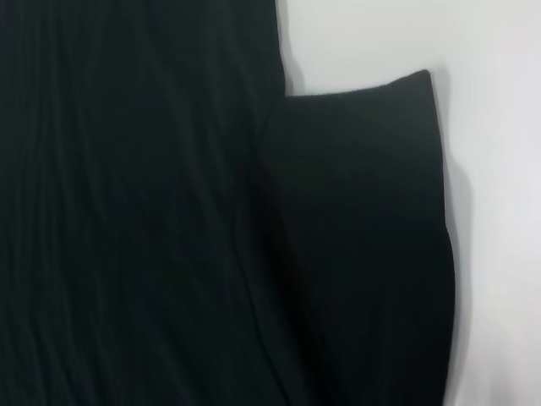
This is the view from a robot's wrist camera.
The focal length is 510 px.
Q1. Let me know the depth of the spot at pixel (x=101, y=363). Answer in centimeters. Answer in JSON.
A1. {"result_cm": 33.1}

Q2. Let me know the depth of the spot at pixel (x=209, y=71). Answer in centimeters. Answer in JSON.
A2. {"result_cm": 32.2}

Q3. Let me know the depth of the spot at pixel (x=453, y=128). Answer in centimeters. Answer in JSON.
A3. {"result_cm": 22.2}

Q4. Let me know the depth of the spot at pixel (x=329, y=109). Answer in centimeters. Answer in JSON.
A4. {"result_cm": 26.2}

